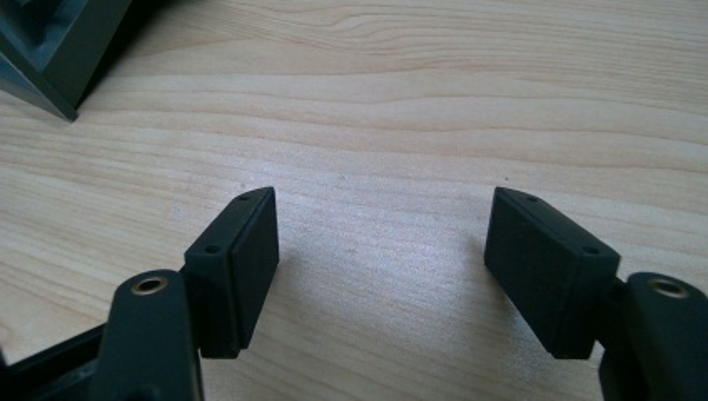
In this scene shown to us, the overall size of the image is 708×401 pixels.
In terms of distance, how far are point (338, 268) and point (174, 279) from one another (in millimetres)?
50

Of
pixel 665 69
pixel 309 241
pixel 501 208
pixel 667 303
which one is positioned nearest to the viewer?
pixel 667 303

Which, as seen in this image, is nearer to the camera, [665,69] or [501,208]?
[501,208]

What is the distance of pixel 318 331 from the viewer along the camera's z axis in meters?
0.096

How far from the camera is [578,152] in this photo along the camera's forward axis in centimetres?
12.2

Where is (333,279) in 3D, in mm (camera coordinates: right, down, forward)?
(-6, 23, 103)

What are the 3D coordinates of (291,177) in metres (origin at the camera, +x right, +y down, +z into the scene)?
(-0.021, -0.007, 0.121)

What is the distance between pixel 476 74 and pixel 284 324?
4.55 inches

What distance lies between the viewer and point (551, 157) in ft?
0.397

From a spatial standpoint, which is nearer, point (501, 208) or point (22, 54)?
point (501, 208)

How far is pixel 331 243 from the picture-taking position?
0.109 meters

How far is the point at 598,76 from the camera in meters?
0.139

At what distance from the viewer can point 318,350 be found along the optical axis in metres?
0.094

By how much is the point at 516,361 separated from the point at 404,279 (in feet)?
0.112

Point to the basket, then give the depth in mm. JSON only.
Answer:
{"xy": [50, 50], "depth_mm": 127}

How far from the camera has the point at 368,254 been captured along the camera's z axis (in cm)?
10.7

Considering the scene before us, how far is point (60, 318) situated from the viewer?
10.1 centimetres

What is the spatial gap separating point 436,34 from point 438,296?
0.371ft
